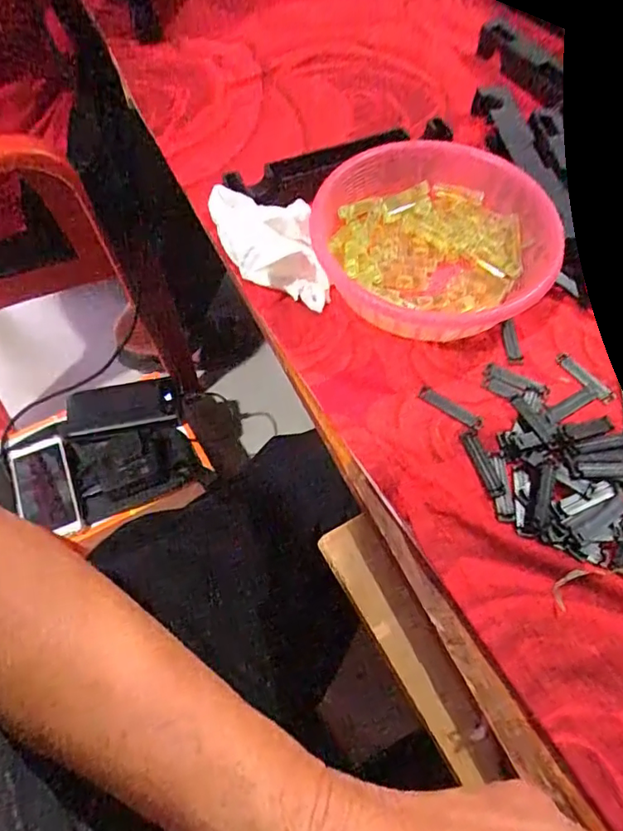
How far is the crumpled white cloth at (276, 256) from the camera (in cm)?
38.5
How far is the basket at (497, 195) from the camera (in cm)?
40.2
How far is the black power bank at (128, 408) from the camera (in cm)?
75.4
